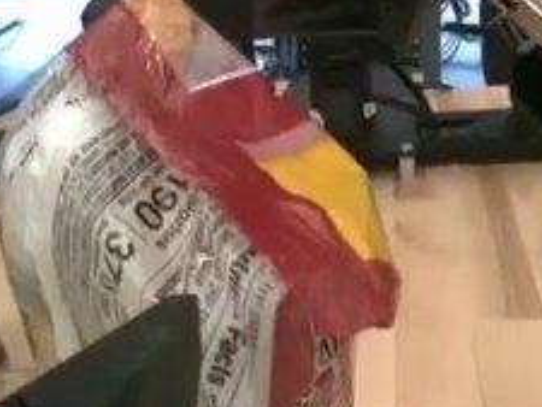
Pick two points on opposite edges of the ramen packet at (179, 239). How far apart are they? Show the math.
Physical size ≈ 8.6 cm
Edges: (27, 100), (353, 397)
Apparent size = √((353 - 27)² + (397 - 100)²) = 441 px
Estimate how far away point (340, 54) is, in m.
0.633
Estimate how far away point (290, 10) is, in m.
0.183
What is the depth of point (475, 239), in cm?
53.8
